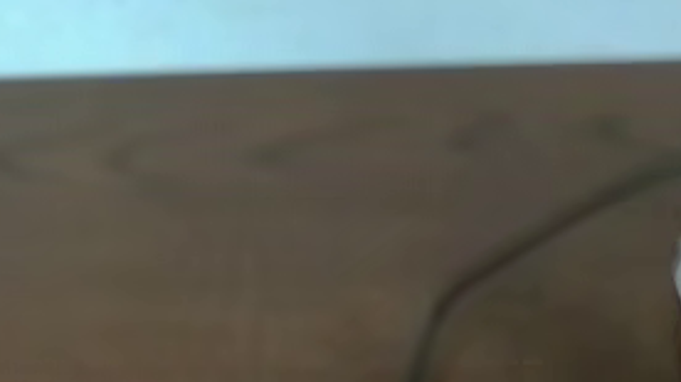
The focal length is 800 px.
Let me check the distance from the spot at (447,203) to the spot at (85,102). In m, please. 0.296 m
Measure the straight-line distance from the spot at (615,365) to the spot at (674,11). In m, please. 0.289 m
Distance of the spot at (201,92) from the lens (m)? 0.608 m
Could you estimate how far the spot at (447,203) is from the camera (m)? 0.500 m
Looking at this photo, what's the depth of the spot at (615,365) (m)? 0.406 m
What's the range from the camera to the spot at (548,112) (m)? 0.558 m
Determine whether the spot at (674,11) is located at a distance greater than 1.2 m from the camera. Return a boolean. False
